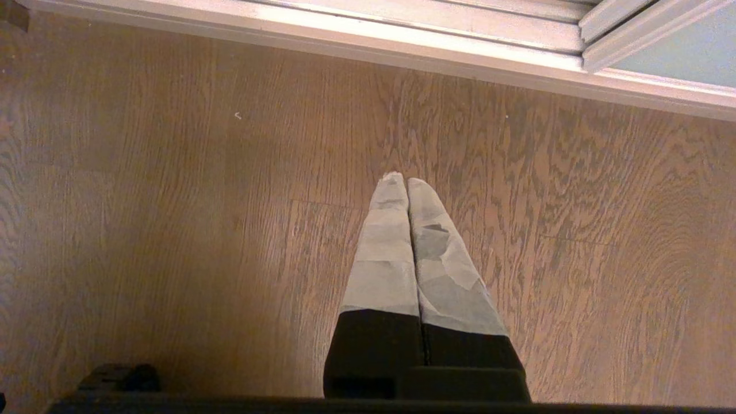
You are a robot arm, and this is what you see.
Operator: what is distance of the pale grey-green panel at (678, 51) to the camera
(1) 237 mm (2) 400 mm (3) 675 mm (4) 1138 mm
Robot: (2) 400 mm
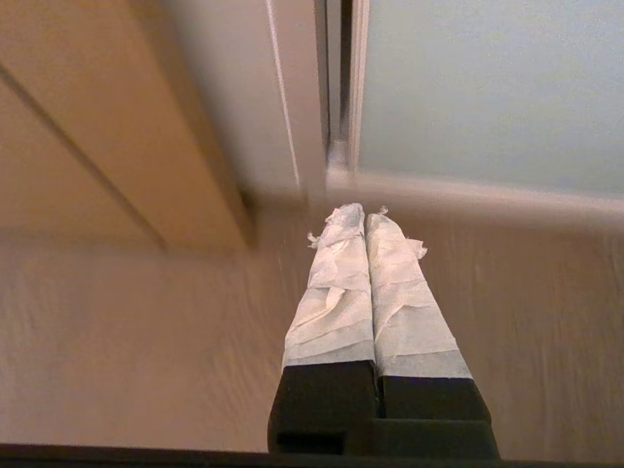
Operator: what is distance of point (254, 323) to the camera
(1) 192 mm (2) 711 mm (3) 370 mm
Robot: (2) 711 mm
